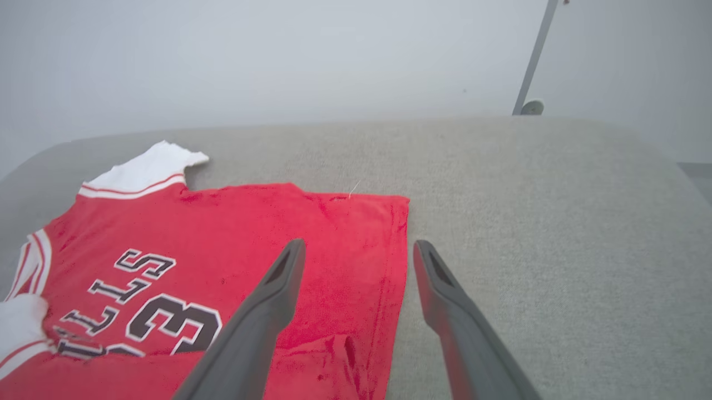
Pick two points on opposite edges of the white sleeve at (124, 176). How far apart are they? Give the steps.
Real span ≈ 17.3 cm
Endpoints: (80, 190), (202, 153)
Span in pixels = √((202 - 80)² + (190 - 153)²) = 127 px
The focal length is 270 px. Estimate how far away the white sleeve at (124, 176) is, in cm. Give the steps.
Distance = focal length · real span / span in pixels = 270 · 17.3 / 127 = 36.8 cm
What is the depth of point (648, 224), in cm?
25.1
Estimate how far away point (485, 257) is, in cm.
24.0
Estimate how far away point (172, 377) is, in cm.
19.2
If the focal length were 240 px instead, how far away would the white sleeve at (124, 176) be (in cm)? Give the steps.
Distance = focal length · real span / span in pixels = 240 · 17.3 / 127 = 32.7 cm
